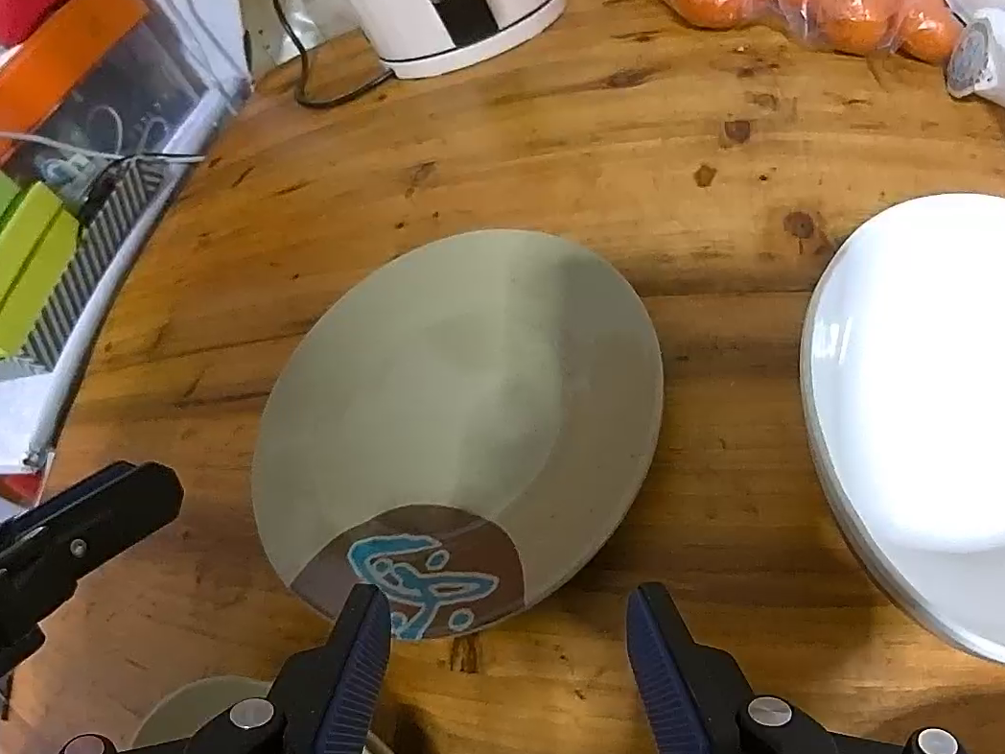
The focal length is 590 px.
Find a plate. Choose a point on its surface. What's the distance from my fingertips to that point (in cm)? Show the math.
Where the fingertips would meet: at (508, 607), depth ≈ 12.9 cm
Plate: at (458, 436), depth ≈ 19.3 cm
Forward = object depth - fingertip depth = 19.3 - 12.9 = 6.4 cm
Right of the fingertips ≈ -1.6 cm
Down from the fingertips ≈ -3.9 cm
Total distance = √(forward² + right² + down²) = √(6.4² + (-1.6)² + (-3.9)²) = 7.7 cm
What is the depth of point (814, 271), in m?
0.178
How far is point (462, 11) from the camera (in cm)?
28.9
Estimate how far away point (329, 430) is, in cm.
21.2
